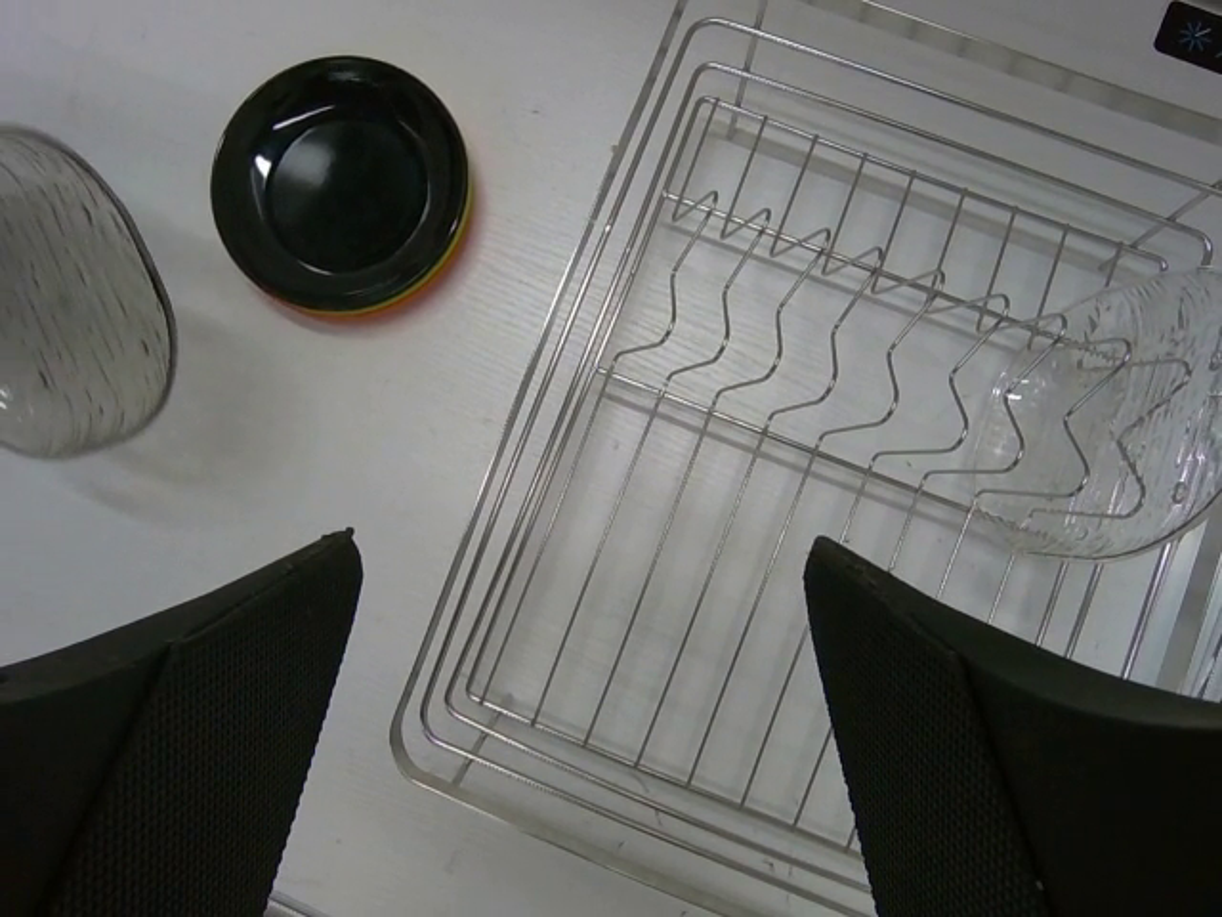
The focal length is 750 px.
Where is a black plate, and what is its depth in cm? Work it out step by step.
Location: (340, 180)
Opposite edges: (224, 244), (456, 128)
Span in the image = sqrt((456 - 224)**2 + (244 - 128)**2) = 259 px
True span ~ 15.1 cm
Depth = focal length * true span / span in the image = 750 * 15.1 / 259 = 43.7 cm
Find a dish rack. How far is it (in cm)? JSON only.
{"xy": [829, 239], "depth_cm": 44.2}
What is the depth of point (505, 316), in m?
0.447
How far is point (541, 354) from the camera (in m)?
0.444
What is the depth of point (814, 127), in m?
0.447
